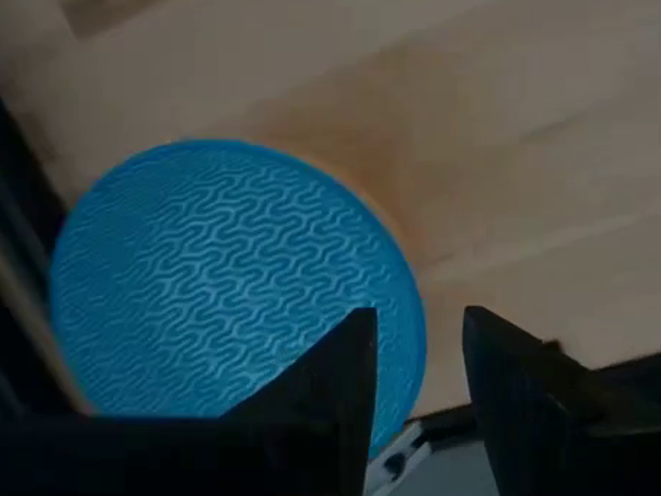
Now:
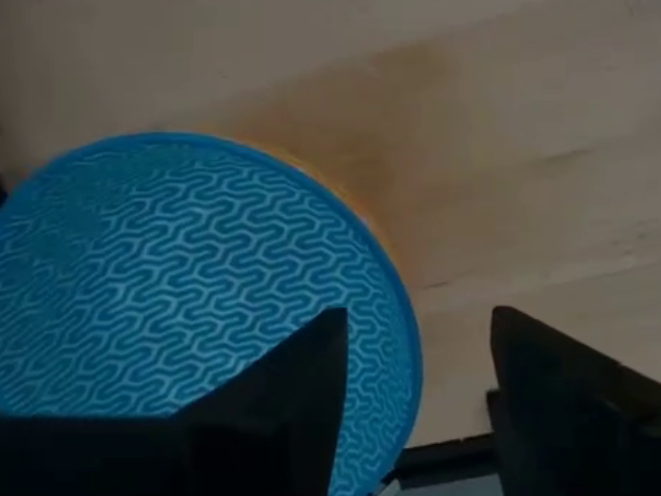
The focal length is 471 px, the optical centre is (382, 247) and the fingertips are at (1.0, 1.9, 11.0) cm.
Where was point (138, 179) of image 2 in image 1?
[173, 185]
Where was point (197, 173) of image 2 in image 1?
[223, 175]
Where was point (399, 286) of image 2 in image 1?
[404, 262]
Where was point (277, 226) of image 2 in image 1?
[296, 217]
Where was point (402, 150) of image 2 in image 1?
[402, 136]
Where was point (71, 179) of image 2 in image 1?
[117, 189]
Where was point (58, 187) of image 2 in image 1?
[107, 197]
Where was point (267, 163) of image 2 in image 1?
[279, 156]
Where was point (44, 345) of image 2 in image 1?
[109, 334]
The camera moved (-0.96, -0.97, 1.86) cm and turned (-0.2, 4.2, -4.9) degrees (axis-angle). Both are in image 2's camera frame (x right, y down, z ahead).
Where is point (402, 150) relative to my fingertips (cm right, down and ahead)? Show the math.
Match in image 1: (402, 136)
Lens distortion: small
Corrected for the turn = (402, 136) rotated by (0.2, -4.2, 4.9) degrees = (377, 135)
Parallax in x = 377 - 402 = -25 px
Pixels from centre = 377 - 382 = -5 px
Depth = (focal length * move right - pixels from centre * move ahead) / parallax = (471 * (-0.96) - (-5) * 1.86) / (-25) = (-452.16 - (-9.3)) / (-25) = -442.86 / (-25) = 17.7 cm
Right of the camera = (x - centre x) * depth / focal length = (402 - 382) * 17.7 / 471 = 0.8 cm
Down from the camera = (y - centre y) * depth / focal length = (150 - 247) * 17.7 / 471 = -3.6 cm
Offset = (right, down, depth) - fingertips = (0.8, -3.6, 17.7) - (1.0, 1.9, 11.0) = (-0.2, -5.5, 6.7) cm
Would closing now pinch that exact spot? no
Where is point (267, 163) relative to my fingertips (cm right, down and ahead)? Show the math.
Match in image 1: (279, 156)
Lens distortion: small
Corrected for the turn = (279, 156) rotated by (0.2, -4.2, 4.9) degrees = (251, 142)
Parallax in y = 142 - 163 = -21 px
Pixels from centre = 142 - 247 = -105 px
Depth = (focal length * move down - pixels from centre * move ahead) / parallax = (471 * (-0.97) - (-105) * 1.86) / (-21) = (-456.87 - (-195.3)) / (-21) = -261.57 / (-21) = 12.5 cm
Right of the camera = (x - centre x) * depth / focal length = (267 - 382) * 12.5 / 471 = -3.1 cm
Down from the camera = (y - centre y) * depth / focal length = (163 - 247) * 12.5 / 471 = -2.2 cm
Offset = (right, down, depth) - fingertips = (-3.1, -2.2, 12.5) - (1.0, 1.9, 11.0) = (-4.1, -4.1, 1.5) cm
Would closing now pinch that exact spot? no
